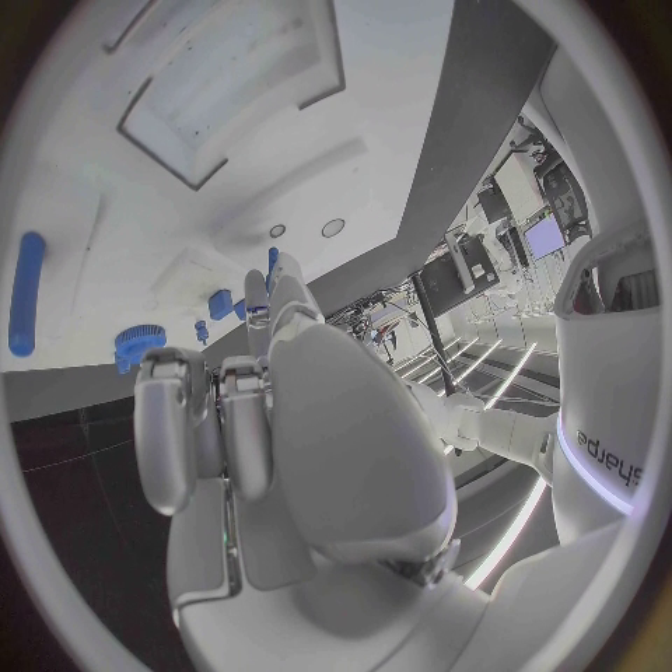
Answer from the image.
Depth of the spot at (490, 276) from the viewer?
1. 40.3 in
2. 83.7 in
=> 1. 40.3 in
How far is the spot at (261, 212) from where the picture was taken?
1. 13.2 in
2. 4.2 in
3. 23.5 in
4. 7.5 in
=> 2. 4.2 in
Distance of the spot at (415, 147) from the lens?
1. 4.1 in
2. 18.2 in
3. 8.7 in
=> 1. 4.1 in
Tell me the distance from the viewpoint to the spot at (387, 217).
1. 31.3 in
2. 15.2 in
3. 7.4 in
=> 3. 7.4 in
Let me know the depth of the spot at (360, 303).
1. 117.9 in
2. 53.7 in
3. 24.5 in
=> 3. 24.5 in
